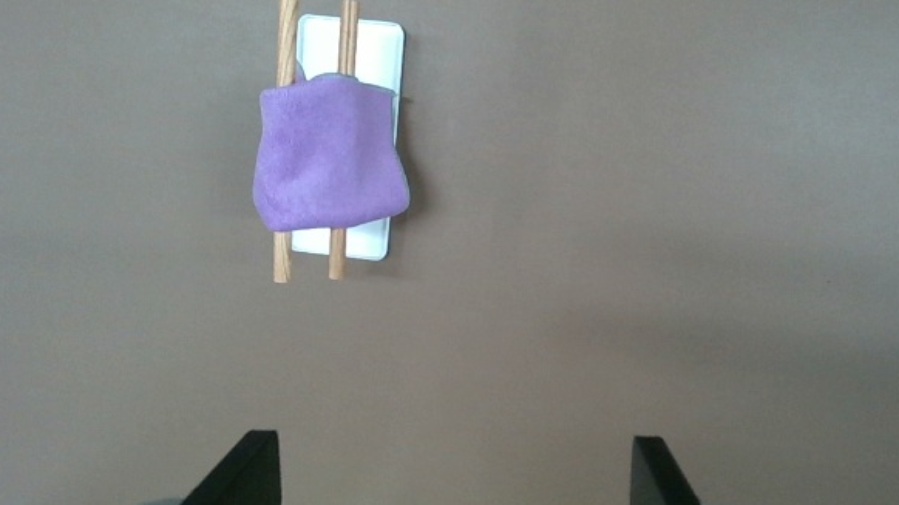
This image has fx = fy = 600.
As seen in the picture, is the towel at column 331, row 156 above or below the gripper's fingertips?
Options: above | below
above
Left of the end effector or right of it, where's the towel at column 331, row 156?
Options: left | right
left
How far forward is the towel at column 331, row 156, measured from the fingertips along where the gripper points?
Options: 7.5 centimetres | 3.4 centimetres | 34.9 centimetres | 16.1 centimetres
34.9 centimetres
